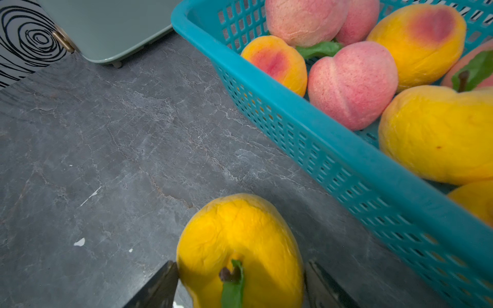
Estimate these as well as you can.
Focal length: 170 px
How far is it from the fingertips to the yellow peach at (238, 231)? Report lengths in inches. 0.5 inches
